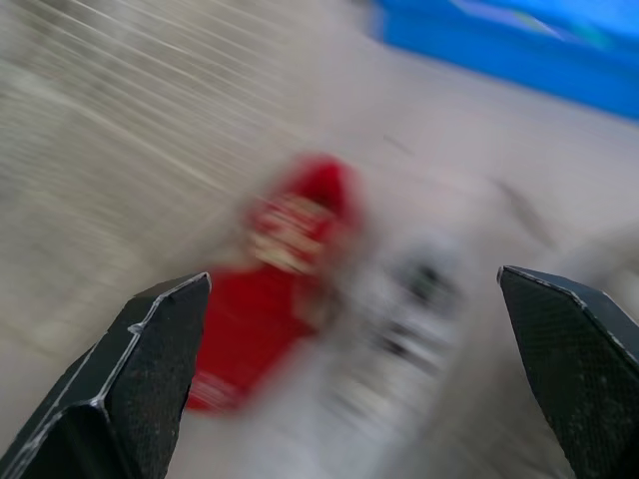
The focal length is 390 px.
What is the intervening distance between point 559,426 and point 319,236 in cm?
15.4

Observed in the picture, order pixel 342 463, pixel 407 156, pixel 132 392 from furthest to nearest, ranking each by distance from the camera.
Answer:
pixel 407 156
pixel 342 463
pixel 132 392

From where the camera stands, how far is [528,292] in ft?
0.287

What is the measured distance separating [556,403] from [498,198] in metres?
0.245

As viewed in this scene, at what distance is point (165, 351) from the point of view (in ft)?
0.243

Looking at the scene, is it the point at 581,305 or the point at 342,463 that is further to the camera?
the point at 342,463

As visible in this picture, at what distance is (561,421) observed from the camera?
0.245 ft

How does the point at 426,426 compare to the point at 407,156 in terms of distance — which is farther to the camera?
the point at 407,156

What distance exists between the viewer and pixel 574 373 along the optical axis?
0.072 metres

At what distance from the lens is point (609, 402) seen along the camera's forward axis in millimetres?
63

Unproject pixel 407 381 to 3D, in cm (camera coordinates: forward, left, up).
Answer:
(20.9, -4.9, -7.6)

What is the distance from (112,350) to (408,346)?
18.4cm

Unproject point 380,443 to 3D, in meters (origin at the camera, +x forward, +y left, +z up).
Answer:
(0.193, -0.032, -0.101)

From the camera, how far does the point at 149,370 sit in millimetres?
67

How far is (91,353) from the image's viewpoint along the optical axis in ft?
0.206

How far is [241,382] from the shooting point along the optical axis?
0.642ft

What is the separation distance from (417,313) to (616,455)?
6.76 inches

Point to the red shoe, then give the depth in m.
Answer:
(284, 269), 0.211 m
